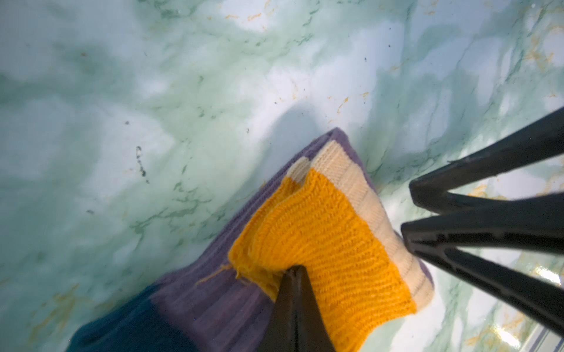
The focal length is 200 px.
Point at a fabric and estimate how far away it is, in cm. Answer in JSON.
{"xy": [322, 226], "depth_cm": 8.4}
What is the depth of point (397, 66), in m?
0.115
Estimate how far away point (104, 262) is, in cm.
8.2
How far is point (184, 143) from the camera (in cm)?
8.7
